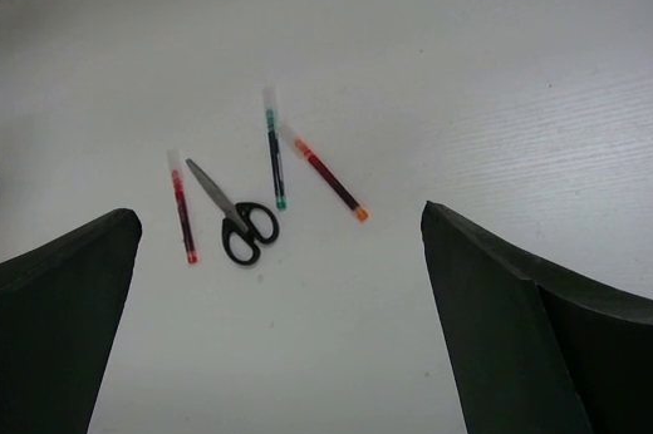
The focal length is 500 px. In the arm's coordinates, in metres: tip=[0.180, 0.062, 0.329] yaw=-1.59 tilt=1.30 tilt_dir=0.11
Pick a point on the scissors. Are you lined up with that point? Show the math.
Scissors: at (239, 223)
Going straight down, the gripper lands at: (456, 305)
Offset right in the image ≈ -0.208 m
Offset up in the image ≈ 0.091 m
Image right, in the arm's axes = (cos(yaw), sin(yaw)) = (cos(-1.59), sin(-1.59)) = (-0.019, -1.000)
Image up, in the arm's axes = (-sin(yaw), cos(yaw)) = (1.000, -0.019)
Move = offset right × image right + offset up × image up = -0.208 × (-0.019, -1.000) + 0.091 × (1.000, -0.019) = (0.095, 0.206) m
New position = tip + move = (0.180, 0.062) + (0.095, 0.206) = (0.275, 0.268) m
Length of the move = √(0.095² + 0.206²) = 0.227 m
Lined up (within 0.02 m)? 0.227 ≥ 0.02, so no
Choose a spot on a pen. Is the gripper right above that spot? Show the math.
Pen: at (286, 131)
Going straight down, the gripper lands at: (456, 305)
Offset right in the image ≈ -0.153 m
Offset up in the image ≈ 0.187 m
Image right, in the arm's axes = (cos(yaw), sin(yaw)) = (cos(-1.59), sin(-1.59)) = (-0.019, -1.000)
Image up, in the arm's axes = (-sin(yaw), cos(yaw)) = (1.000, -0.019)
Move = offset right × image right + offset up × image up = -0.153 × (-0.019, -1.000) + 0.187 × (1.000, -0.019) = (0.190, 0.149) m
New position = tip + move = (0.180, 0.062) + (0.190, 0.149) = (0.370, 0.211) m
Length of the move = √(0.190² + 0.149²) = 0.241 m
Lined up (within 0.02 m)? 0.241 ≥ 0.02, so no
